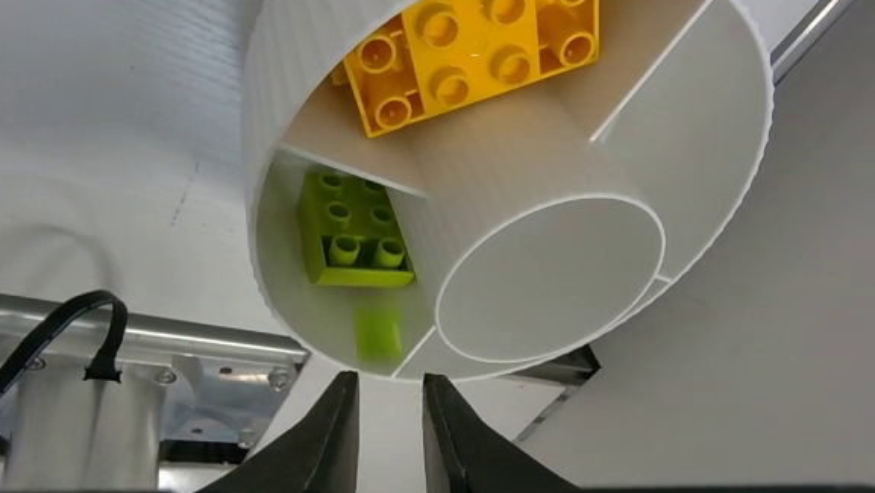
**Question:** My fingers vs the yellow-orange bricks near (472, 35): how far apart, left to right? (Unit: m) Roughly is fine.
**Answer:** 0.02 metres to the right

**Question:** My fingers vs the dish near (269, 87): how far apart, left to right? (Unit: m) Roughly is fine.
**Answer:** 0.03 metres to the left

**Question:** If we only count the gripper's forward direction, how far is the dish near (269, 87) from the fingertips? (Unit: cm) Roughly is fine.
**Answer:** Roughly 5 centimetres

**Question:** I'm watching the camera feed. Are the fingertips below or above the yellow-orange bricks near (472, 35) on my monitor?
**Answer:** Below

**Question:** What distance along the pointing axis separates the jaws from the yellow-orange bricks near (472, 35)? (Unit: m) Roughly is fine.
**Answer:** Roughly 0.06 metres

